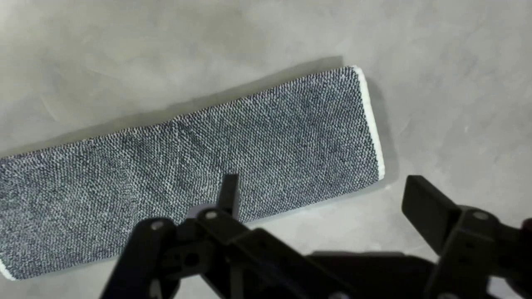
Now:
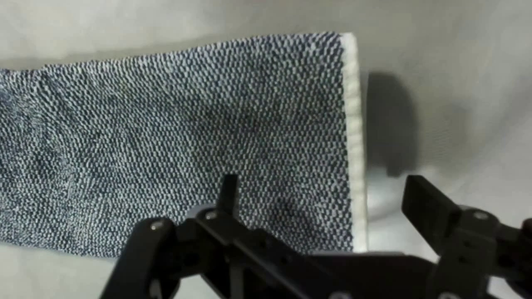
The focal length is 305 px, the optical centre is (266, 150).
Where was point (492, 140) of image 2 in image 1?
[416, 98]
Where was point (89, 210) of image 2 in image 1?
hidden
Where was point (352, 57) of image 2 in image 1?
[362, 78]
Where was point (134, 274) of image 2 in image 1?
on the gripper
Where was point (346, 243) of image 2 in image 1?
[373, 165]
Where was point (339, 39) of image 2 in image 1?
[354, 70]
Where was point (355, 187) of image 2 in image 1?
[373, 137]
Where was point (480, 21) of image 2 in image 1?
[401, 44]
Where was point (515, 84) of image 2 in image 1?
[420, 70]
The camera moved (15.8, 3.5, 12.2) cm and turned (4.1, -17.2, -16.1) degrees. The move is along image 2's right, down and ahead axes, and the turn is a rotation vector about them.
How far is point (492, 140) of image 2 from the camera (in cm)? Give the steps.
Same point in image 1: (416, 98)
Lens distortion: small
Corrected for the turn = (416, 98) rotated by (-4.1, 17.2, 16.1) degrees = (560, 179)
Parallax in x = 560 − 492 = 68 px
Pixels from centre = 560 − 266 = 294 px
Depth = (focal length × move right − pixels from centre × move ahead) / parallax = (305 × 15.8 − 294 × 12.2) / 68 = (4819 − 3586.8) / 68 = 1232.2 / 68 = 18.1 cm
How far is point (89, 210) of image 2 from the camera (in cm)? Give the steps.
Same point in image 1: hidden, so can't triangulate
Depth ≈ 20.9 cm
